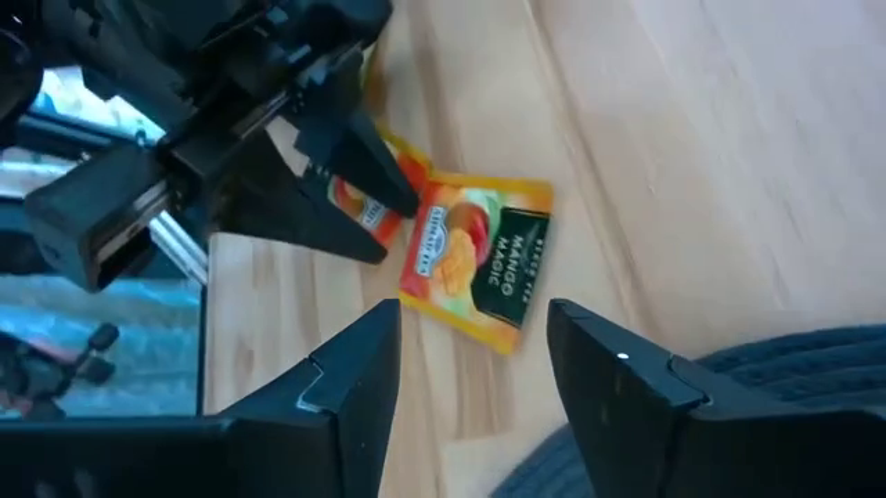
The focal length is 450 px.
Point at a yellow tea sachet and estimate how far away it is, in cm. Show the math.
Pixel: (475, 253)
Edge pixels: (456, 327), (494, 179)
Span in the image = sqrt((494 - 456)^2 + (327 - 179)^2) = 153 px
Physical span ≈ 6.5 cm
Depth = focal length * physical span / span in the image = 450 * 6.5 / 153 = 19.1 cm
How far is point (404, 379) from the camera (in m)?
0.21
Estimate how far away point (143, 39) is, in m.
0.17
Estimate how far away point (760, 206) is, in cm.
12.3
